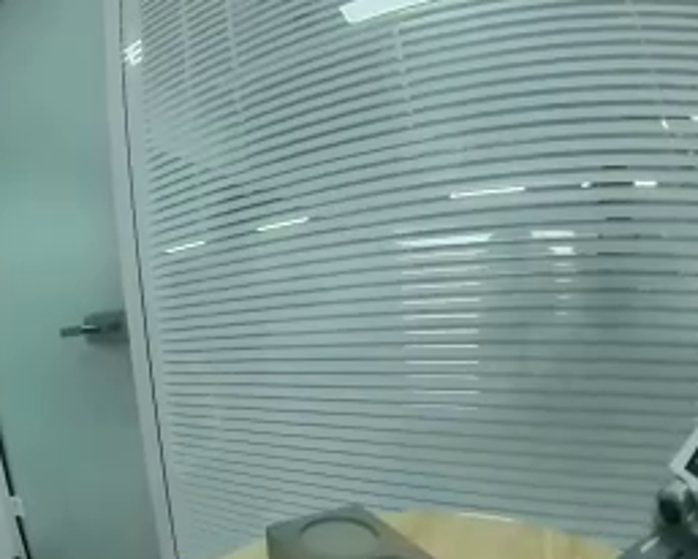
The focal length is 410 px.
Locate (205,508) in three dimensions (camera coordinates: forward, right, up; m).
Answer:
(0.718, -0.278, -0.471)

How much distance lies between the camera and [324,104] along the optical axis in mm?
679

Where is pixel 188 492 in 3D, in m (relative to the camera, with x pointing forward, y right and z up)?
(0.732, -0.319, -0.444)

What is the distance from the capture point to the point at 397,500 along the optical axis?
61.1 cm

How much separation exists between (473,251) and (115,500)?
97.2cm

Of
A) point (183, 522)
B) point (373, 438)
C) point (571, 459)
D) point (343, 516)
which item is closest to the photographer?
point (343, 516)

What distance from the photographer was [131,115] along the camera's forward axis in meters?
0.782

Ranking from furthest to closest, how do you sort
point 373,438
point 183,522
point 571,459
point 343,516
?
point 183,522, point 373,438, point 571,459, point 343,516

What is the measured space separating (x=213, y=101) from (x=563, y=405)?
2.471ft

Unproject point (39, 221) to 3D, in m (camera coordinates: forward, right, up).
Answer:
(0.912, -0.801, 0.203)

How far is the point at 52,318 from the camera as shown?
89.0 centimetres

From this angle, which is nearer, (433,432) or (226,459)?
(433,432)

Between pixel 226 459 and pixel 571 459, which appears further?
pixel 226 459

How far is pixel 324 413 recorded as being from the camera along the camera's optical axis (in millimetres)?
656

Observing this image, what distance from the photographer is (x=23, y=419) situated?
96.6 centimetres

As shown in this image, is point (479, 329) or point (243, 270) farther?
point (243, 270)

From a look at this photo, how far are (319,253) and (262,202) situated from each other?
0.138 m

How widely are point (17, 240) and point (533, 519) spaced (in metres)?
1.382

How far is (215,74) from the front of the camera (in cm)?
74.2

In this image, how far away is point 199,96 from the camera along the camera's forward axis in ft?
2.461

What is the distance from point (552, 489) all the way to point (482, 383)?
18.5 centimetres

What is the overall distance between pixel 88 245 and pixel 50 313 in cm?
25.5

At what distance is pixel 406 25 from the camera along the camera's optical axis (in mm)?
642
